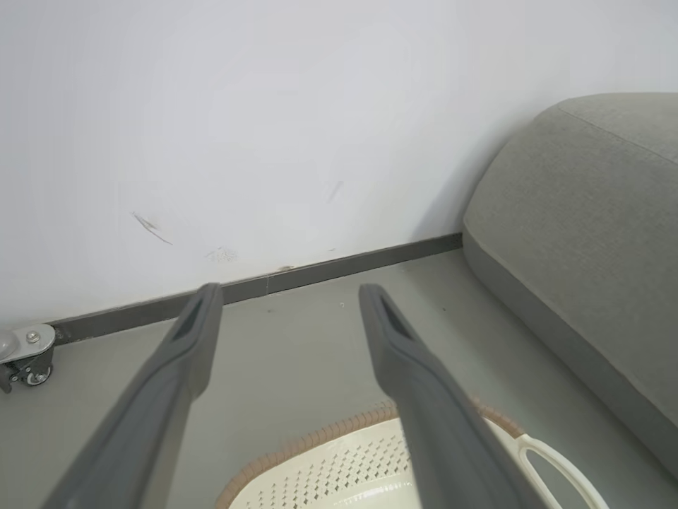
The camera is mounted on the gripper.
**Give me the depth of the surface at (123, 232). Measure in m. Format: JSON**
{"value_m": 0.386}

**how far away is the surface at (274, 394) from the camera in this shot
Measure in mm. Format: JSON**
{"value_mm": 454}

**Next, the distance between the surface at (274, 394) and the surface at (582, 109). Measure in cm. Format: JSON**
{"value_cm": 53.7}

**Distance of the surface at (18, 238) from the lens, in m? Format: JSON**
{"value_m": 0.331}

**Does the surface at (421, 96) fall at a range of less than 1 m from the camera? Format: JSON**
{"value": true}

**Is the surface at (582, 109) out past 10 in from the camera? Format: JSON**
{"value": true}

